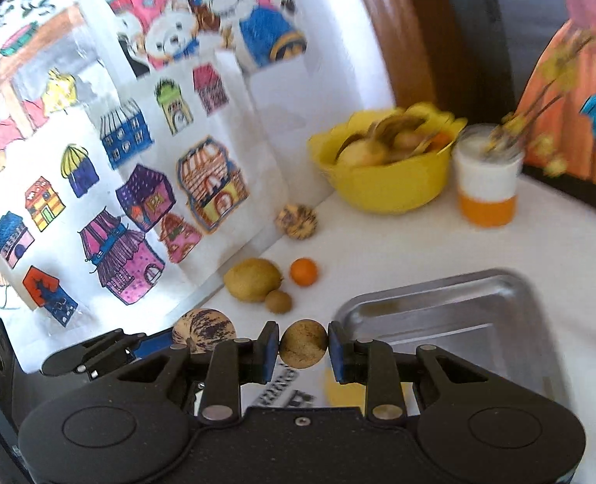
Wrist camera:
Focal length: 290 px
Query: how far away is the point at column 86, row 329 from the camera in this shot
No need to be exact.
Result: Roughly 0.27 metres
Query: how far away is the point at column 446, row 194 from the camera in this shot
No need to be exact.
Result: Roughly 0.38 metres
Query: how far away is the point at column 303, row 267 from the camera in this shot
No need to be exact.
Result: Roughly 0.34 metres
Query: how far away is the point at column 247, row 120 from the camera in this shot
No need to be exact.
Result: Roughly 0.35 metres
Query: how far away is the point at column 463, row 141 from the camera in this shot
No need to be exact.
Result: Roughly 0.28 metres
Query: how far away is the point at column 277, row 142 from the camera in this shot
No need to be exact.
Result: Roughly 0.39 metres
